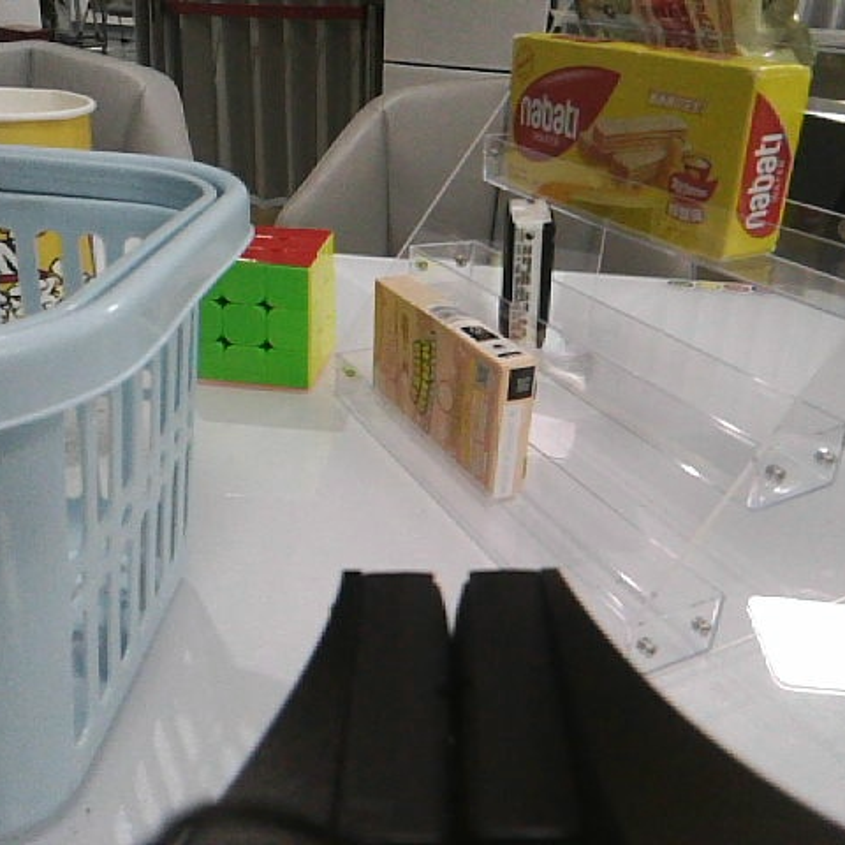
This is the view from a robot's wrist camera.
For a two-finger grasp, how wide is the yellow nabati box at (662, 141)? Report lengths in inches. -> 3.5 inches
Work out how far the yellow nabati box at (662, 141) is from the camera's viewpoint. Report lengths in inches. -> 17.4 inches
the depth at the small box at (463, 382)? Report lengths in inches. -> 19.1 inches
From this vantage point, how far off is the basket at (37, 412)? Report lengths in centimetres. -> 19.6 centimetres
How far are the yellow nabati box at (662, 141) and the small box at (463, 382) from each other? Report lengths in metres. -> 0.163 metres
